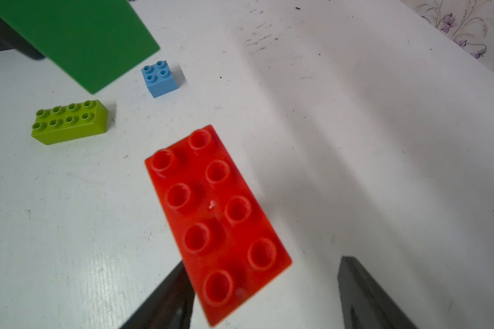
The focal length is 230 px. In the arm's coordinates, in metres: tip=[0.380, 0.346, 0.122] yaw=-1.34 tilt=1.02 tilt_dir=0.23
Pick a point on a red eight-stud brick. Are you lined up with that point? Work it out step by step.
Red eight-stud brick: at (215, 213)
Where the gripper would land if it went straight down: (266, 270)
Error right in the image ≈ -0.019 m
Error up in the image ≈ 0.015 m
Image right, in the arm's axes = (cos(yaw), sin(yaw)) = (cos(-1.34), sin(-1.34)) = (0.229, -0.973)
Image up, in the arm's axes = (-sin(yaw), cos(yaw)) = (0.973, 0.229)
Move = error right × image right + error up × image up = -0.019 × (0.229, -0.973) + 0.015 × (0.973, 0.229) = (0.010, 0.022) m
New position = tip + move = (0.380, 0.346) + (0.010, 0.022) = (0.390, 0.368) m
Distance to move = √(0.010² + 0.022²) = 0.024 m
Lined up (within 0.02 m)? 0.024 ≥ 0.02, so no
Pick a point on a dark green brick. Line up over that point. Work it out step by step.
Dark green brick: at (61, 13)
Where the gripper would land if it went straight down: (266, 270)
Error right in the image ≈ -0.062 m
Error up in the image ≈ 0.058 m
Image right, in the arm's axes = (cos(yaw), sin(yaw)) = (cos(-1.34), sin(-1.34)) = (0.229, -0.973)
Image up, in the arm's axes = (-sin(yaw), cos(yaw)) = (0.973, 0.229)
Move = error right × image right + error up × image up = -0.062 × (0.229, -0.973) + 0.058 × (0.973, 0.229) = (0.042, 0.074) m
New position = tip + move = (0.380, 0.346) + (0.042, 0.074) = (0.422, 0.420) m
Distance to move = √(0.042² + 0.074²) = 0.085 m
Lined up before the move (within 0.02 m)? 0.085 ≥ 0.02, so no
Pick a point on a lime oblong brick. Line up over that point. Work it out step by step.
Lime oblong brick: at (69, 122)
Where the gripper would land if it went straight down: (266, 270)
Error right in the image ≈ -0.208 m
Error up in the image ≈ 0.132 m
Image right, in the arm's axes = (cos(yaw), sin(yaw)) = (cos(-1.34), sin(-1.34)) = (0.229, -0.973)
Image up, in the arm's axes = (-sin(yaw), cos(yaw)) = (0.973, 0.229)
Move = error right × image right + error up × image up = -0.208 × (0.229, -0.973) + 0.132 × (0.973, 0.229) = (0.081, 0.233) m
New position = tip + move = (0.380, 0.346) + (0.081, 0.233) = (0.461, 0.579) m
Distance to move = √(0.081² + 0.233²) = 0.247 m
Lined up before the move (within 0.02 m)? 0.247 ≥ 0.02, so no
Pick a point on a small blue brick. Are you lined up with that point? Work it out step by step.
Small blue brick: at (159, 78)
Where the gripper would land if it went straight down: (266, 270)
Error right in the image ≈ -0.130 m
Error up in the image ≈ 0.195 m
Image right, in the arm's axes = (cos(yaw), sin(yaw)) = (cos(-1.34), sin(-1.34)) = (0.229, -0.973)
Image up, in the arm's axes = (-sin(yaw), cos(yaw)) = (0.973, 0.229)
Move = error right × image right + error up × image up = -0.130 × (0.229, -0.973) + 0.195 × (0.973, 0.229) = (0.160, 0.171) m
New position = tip + move = (0.380, 0.346) + (0.160, 0.171) = (0.540, 0.517) m
Distance to move = √(0.160² + 0.171²) = 0.234 m
Lined up (within 0.02 m)? 0.234 ≥ 0.02, so no
